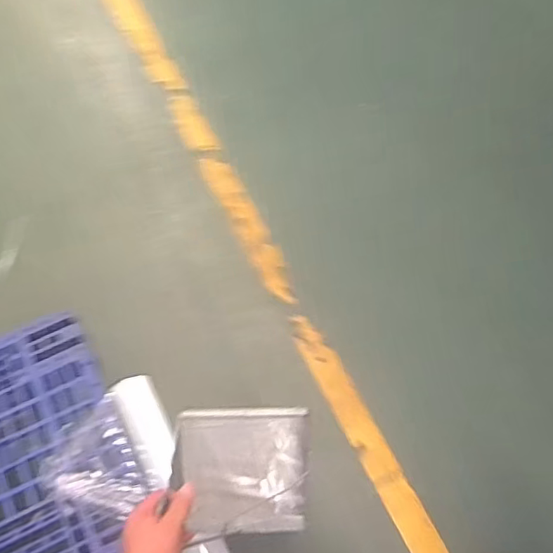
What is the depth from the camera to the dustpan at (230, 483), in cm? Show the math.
Edge pixels: (170, 476), (306, 476)
Physical size parallel to the image plane ≈ 27.7 cm
Size in pixels = 306 − 170 = 136 px
Focal length ≈ 550 px
Depth = focal length × physical size ÷ size in pixels = 550 × 27.7 ÷ 136 = 112.0 cm
